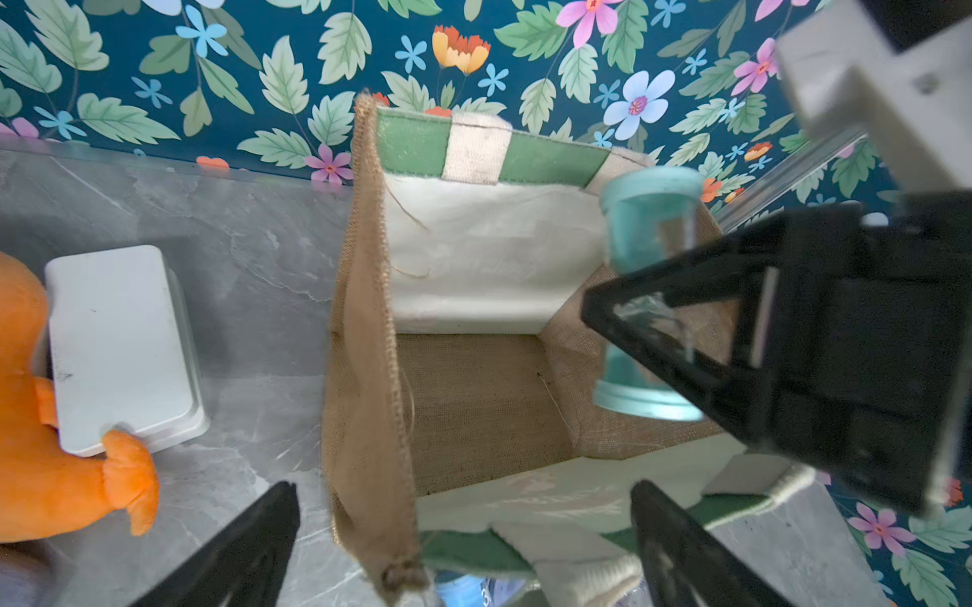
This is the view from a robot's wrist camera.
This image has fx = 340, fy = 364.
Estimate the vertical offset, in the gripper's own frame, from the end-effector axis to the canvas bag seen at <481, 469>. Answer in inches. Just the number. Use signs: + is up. -7.7
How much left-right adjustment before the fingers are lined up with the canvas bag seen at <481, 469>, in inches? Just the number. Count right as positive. +0.4
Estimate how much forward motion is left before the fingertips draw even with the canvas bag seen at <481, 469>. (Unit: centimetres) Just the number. 16.6
